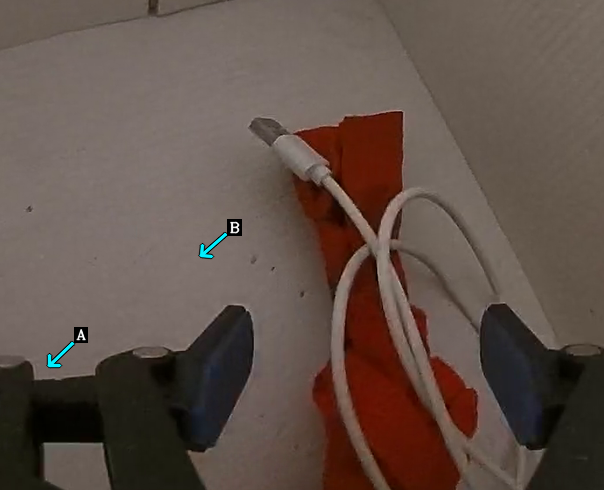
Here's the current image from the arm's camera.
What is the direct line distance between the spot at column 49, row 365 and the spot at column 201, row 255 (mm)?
65mm
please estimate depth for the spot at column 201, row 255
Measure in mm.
226mm
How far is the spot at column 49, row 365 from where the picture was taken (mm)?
202mm
